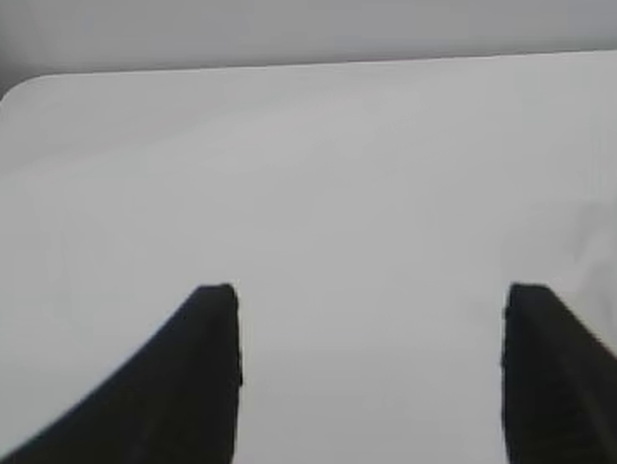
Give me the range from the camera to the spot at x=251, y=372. 0.422 metres or so.
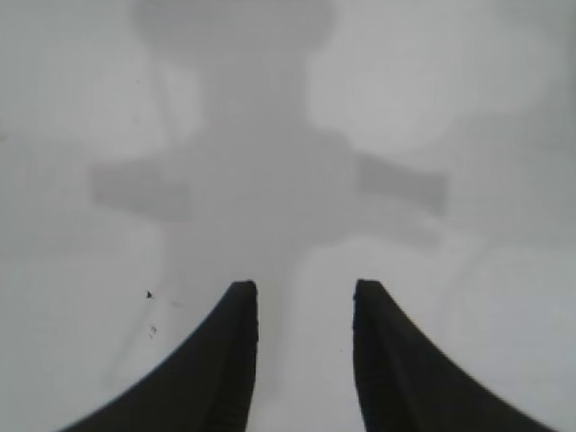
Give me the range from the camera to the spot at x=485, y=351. 0.272 metres or so.
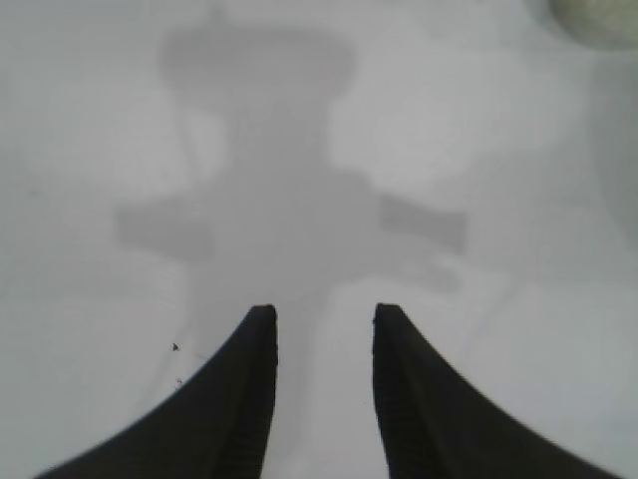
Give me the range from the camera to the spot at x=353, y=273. 0.265 metres or so.
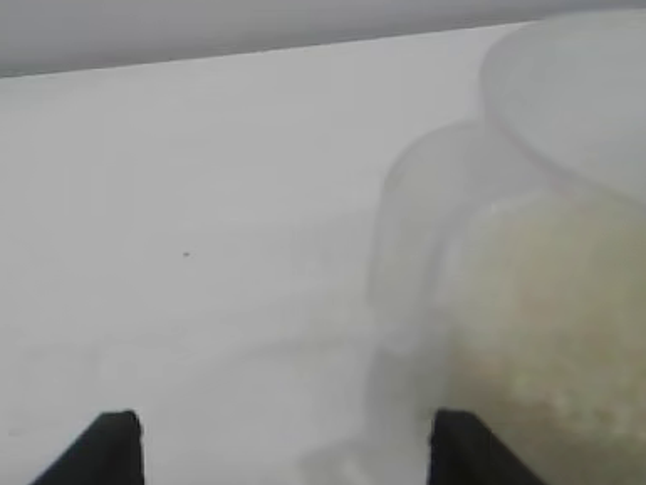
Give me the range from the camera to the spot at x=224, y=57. 0.319 metres or so.
